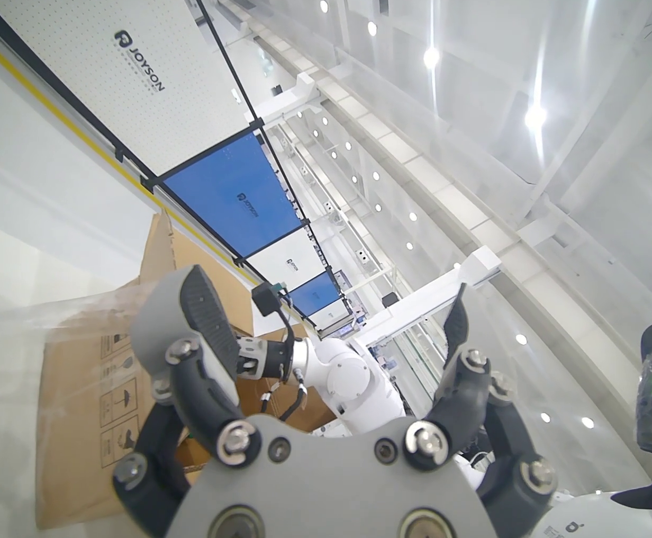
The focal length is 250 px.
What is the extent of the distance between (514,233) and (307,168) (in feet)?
19.430

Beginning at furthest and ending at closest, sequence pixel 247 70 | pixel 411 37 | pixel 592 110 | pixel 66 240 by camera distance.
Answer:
1. pixel 247 70
2. pixel 411 37
3. pixel 592 110
4. pixel 66 240

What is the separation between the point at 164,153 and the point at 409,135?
18.838 feet

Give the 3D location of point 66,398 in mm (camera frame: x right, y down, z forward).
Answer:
(-288, 144, 263)

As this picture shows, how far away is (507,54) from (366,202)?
493.3 cm

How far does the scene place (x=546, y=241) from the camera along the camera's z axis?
4559 millimetres

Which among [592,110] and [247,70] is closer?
[592,110]

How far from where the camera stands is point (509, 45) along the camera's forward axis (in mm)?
3440

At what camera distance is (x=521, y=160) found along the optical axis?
4.267m

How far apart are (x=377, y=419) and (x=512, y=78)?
5.393m

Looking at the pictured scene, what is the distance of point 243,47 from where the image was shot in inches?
296.88

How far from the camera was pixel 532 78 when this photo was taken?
3409 millimetres

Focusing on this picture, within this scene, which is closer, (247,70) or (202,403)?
(202,403)

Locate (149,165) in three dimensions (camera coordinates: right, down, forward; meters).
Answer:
(-1.495, -0.875, 2.112)

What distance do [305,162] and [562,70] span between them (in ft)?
20.987

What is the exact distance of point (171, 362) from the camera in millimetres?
73

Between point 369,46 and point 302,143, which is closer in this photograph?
point 369,46

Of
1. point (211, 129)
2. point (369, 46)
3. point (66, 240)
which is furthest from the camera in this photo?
point (369, 46)

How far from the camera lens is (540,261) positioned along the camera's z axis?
4685 mm

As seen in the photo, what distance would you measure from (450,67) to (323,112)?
14.472 ft

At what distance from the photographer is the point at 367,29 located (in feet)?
18.076

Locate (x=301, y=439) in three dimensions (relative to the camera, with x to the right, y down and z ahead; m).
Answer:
(-0.006, 0.040, 0.058)

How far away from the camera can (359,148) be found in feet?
24.902
